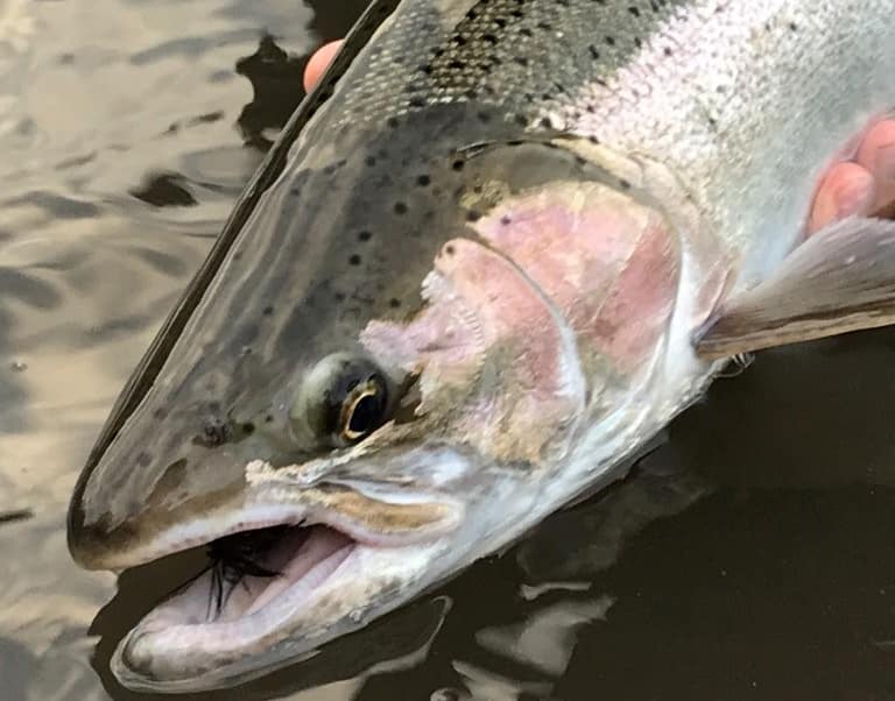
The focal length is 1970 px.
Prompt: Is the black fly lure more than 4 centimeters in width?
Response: no

